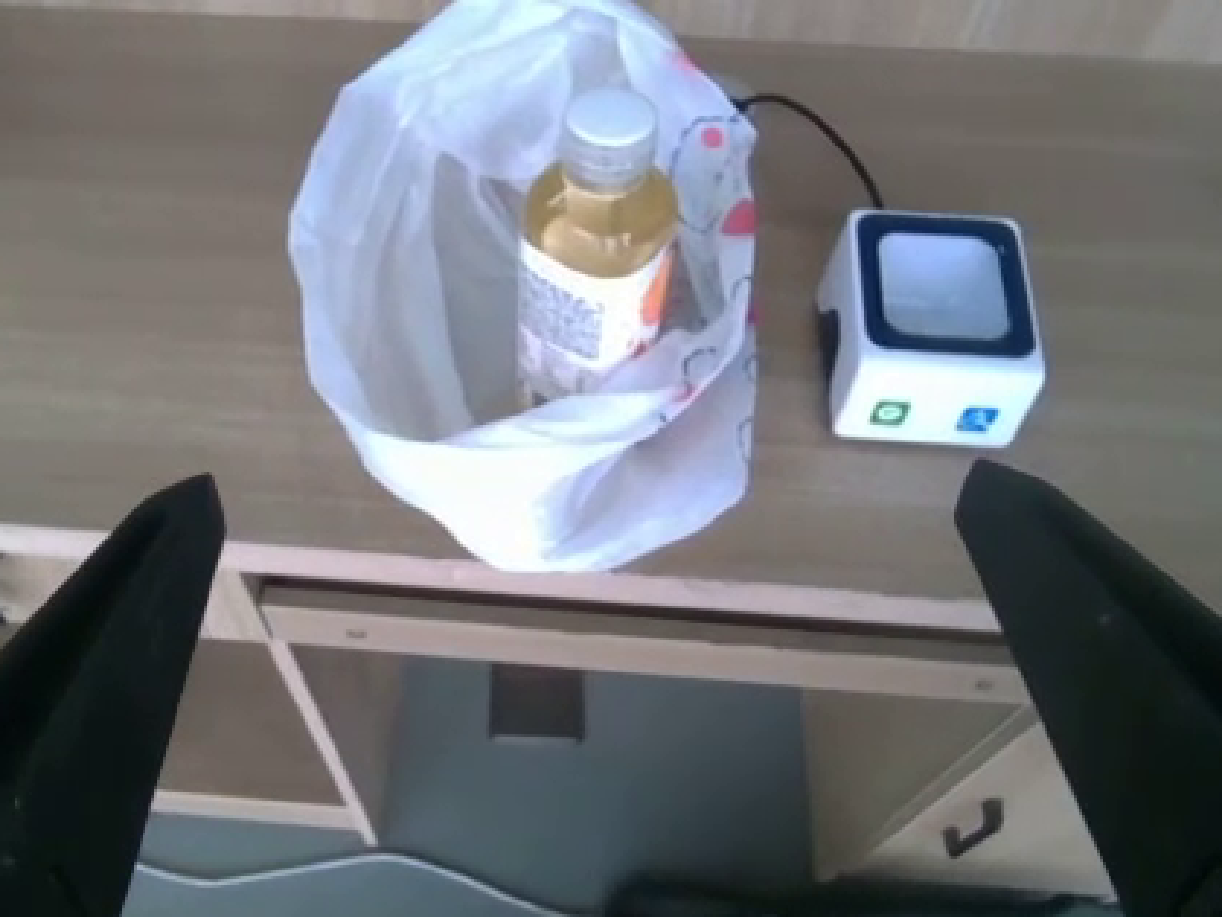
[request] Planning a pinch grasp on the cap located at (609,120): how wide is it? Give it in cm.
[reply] 3.5 centimetres
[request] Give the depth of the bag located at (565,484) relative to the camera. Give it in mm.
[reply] 436 millimetres
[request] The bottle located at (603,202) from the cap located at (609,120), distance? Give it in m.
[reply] 0.031 metres
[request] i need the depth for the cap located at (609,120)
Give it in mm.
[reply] 377 millimetres
